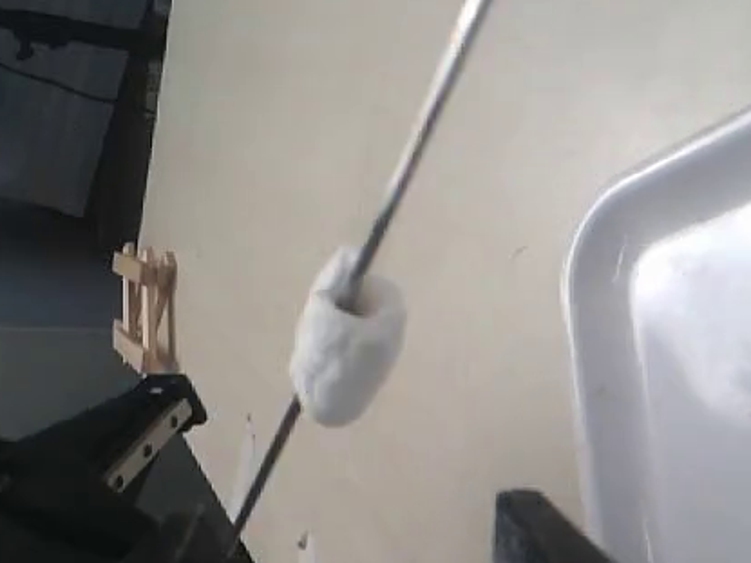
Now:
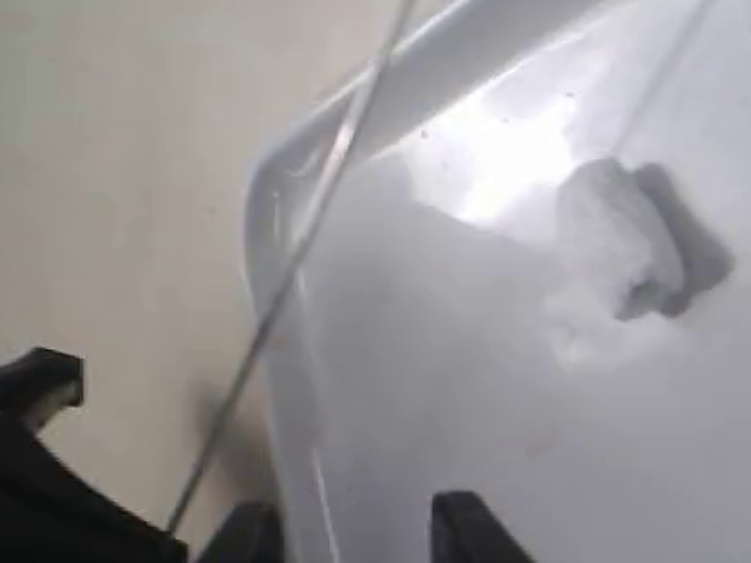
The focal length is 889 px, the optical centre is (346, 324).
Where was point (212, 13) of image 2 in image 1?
[552, 43]
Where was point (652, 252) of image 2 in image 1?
out of view
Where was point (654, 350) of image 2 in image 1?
out of view
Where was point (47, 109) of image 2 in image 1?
[330, 143]
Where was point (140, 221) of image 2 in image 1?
[427, 257]
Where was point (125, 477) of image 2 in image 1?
[375, 520]
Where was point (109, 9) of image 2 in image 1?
[419, 44]
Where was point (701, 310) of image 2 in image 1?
out of view
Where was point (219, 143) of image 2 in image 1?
[543, 178]
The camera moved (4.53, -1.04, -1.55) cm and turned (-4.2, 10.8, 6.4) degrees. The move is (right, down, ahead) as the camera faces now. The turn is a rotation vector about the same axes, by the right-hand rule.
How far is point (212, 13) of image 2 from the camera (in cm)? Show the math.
Same point in image 1: (552, 43)
Lens distortion: small
Corrected for the turn = (552, 43) rotated by (4.2, -10.8, -6.4) degrees = (348, -36)
Parallax in x = 348 − 212 = 136 px
Pixels from centre = 348 − 346 = 2 px
Depth = (focal length × move right − pixels from centre × move ahead) / parallax = (889 × 4.53 − 2 × (-1.55)) / 136 = (4027.17 − (-3.1)) / 136 = 4030.27 / 136 = 29.6 cm
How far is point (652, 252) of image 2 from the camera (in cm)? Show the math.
Same point in image 1: out of view, so can't triangulate
Depth ≈ 16.0 cm
